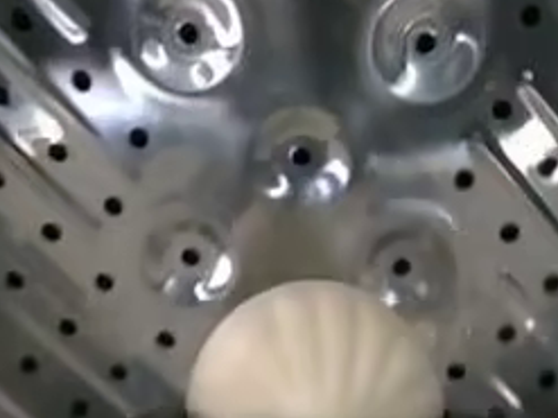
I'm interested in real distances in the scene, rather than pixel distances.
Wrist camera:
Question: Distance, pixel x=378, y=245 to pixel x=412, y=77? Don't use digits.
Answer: Six centimetres.

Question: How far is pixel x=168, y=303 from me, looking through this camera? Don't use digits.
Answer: Twenty-six centimetres.

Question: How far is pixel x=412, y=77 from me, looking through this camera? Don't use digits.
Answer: Twenty-three centimetres.

